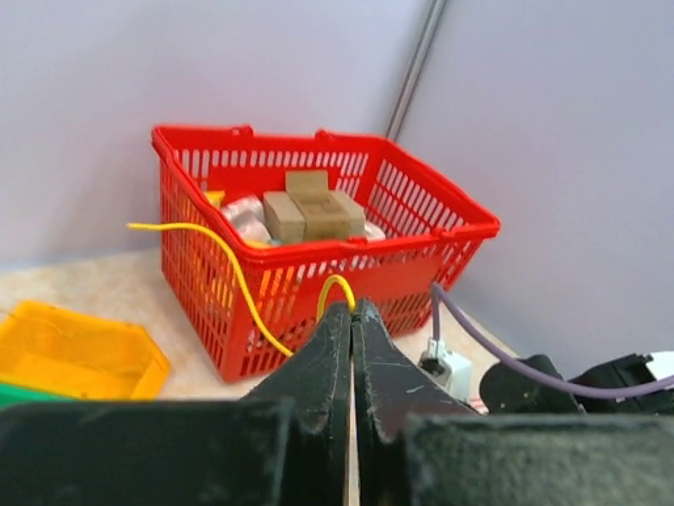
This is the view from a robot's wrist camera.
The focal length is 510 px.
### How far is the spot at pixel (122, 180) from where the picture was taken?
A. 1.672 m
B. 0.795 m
B. 0.795 m

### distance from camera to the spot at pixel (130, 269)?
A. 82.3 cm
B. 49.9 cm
A. 82.3 cm

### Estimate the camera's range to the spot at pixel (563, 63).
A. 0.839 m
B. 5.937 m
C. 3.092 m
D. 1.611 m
A. 0.839 m

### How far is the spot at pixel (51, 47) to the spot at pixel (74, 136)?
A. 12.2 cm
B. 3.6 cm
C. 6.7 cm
A. 12.2 cm

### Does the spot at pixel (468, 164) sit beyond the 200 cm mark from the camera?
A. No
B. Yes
A. No

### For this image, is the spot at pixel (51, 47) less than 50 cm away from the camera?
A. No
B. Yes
A. No

